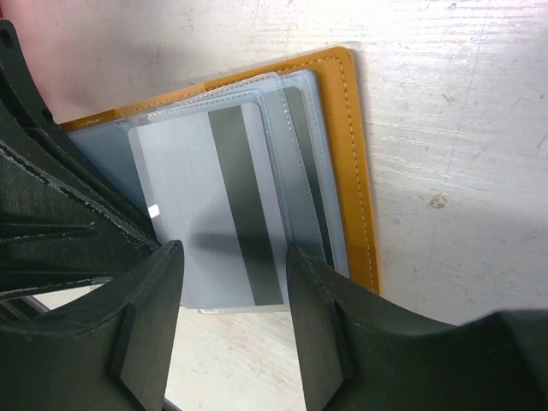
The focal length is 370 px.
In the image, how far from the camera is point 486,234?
0.404 ft

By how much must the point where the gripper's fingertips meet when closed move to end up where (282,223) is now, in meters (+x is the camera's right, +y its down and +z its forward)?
(0.019, -0.011, -0.003)

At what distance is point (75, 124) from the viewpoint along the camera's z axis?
0.161 m

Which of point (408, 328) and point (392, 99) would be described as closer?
point (408, 328)

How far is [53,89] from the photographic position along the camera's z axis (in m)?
0.222

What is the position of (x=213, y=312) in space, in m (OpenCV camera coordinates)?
(-0.028, 0.049, 0.169)

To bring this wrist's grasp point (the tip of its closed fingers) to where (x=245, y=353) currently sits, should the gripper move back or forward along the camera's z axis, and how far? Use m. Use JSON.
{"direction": "forward", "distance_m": 0.052}

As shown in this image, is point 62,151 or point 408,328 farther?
point 62,151

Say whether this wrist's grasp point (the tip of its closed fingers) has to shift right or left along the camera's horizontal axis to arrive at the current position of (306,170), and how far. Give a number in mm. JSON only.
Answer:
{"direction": "right", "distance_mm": 27}

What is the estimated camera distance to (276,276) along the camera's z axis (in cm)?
15.5

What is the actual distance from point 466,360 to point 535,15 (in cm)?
10.1

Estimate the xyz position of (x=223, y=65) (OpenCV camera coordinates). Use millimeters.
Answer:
(-21, -59, 154)

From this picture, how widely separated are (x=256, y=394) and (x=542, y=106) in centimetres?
18.5

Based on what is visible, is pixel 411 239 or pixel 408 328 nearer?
pixel 408 328

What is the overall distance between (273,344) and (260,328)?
1.0 centimetres

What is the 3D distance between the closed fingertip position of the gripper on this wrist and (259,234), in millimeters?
12

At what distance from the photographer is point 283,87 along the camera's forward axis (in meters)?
0.128

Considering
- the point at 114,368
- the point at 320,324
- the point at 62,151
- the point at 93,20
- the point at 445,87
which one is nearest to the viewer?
the point at 114,368

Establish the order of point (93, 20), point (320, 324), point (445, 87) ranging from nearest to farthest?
point (320, 324), point (445, 87), point (93, 20)

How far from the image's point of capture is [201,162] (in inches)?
5.55

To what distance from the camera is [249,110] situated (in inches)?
5.19

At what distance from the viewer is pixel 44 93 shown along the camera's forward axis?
0.229 meters

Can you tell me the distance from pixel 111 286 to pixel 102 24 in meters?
0.153

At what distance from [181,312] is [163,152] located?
11.5 centimetres

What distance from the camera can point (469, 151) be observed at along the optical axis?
0.119 metres

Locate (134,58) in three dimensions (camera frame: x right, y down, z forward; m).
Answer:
(-0.070, -0.073, 0.179)
